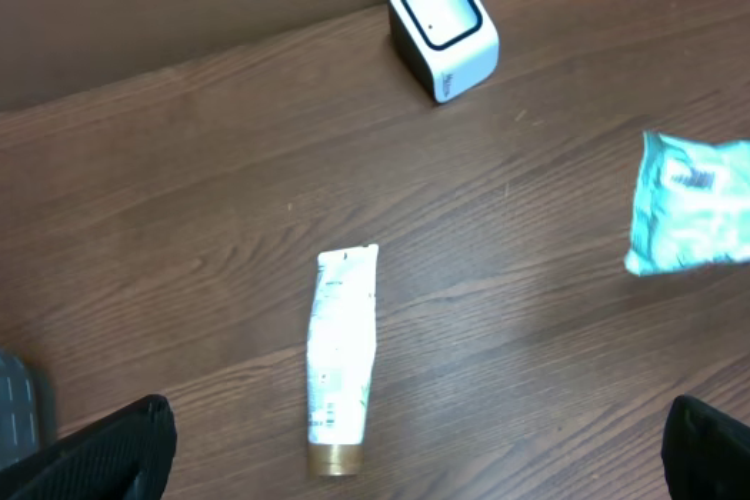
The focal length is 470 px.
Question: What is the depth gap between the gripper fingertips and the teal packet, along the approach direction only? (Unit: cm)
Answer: 18.1 cm.

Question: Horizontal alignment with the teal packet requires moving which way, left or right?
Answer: Right.

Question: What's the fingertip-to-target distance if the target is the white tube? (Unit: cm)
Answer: 35.9 cm.

